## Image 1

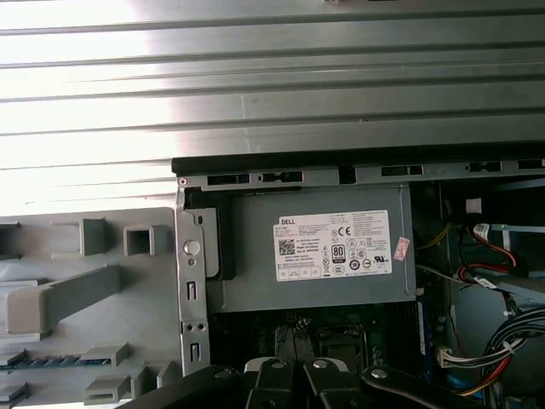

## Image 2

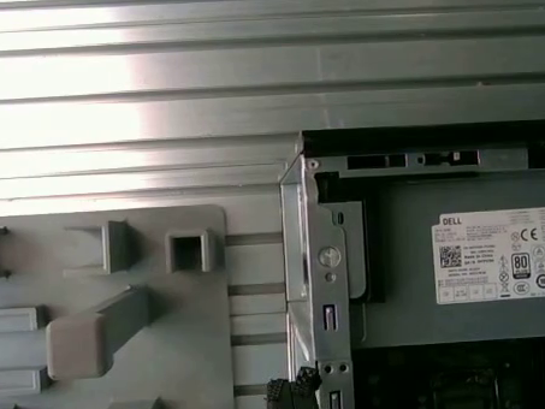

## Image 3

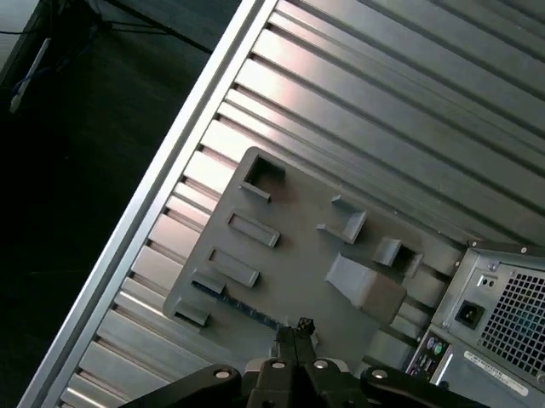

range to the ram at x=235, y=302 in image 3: 0.356 m.
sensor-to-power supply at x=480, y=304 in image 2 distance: 0.227 m.
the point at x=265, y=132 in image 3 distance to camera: 0.377 m.
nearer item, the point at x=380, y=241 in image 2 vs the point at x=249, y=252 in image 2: The point at x=380, y=241 in image 2.
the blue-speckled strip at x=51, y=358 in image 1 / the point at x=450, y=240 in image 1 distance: 0.453 m.
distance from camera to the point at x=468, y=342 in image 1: 0.371 m.
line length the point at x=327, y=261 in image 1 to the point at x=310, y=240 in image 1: 0.018 m.
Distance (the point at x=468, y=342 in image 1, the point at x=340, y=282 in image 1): 0.249 m.
